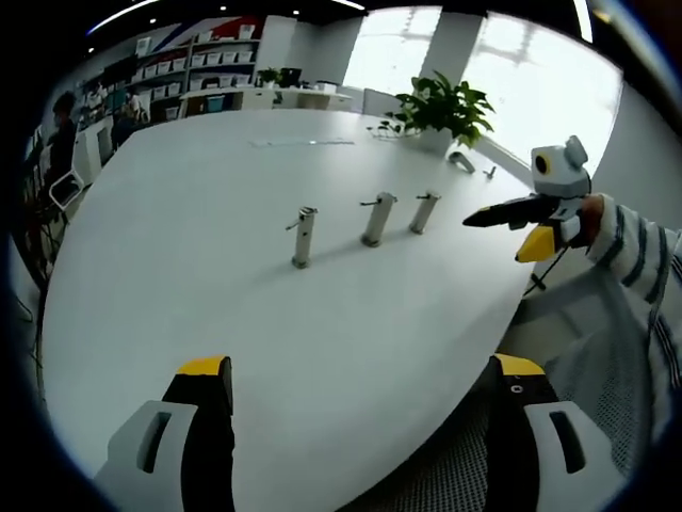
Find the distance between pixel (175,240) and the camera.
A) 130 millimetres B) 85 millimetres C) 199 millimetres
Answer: C
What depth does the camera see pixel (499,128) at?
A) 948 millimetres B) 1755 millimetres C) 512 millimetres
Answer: B
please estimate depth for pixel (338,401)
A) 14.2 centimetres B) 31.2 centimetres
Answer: A
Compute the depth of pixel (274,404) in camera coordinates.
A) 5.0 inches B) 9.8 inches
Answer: A
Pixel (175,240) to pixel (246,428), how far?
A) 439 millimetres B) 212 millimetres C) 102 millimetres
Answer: B
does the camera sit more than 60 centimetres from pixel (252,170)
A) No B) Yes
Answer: A
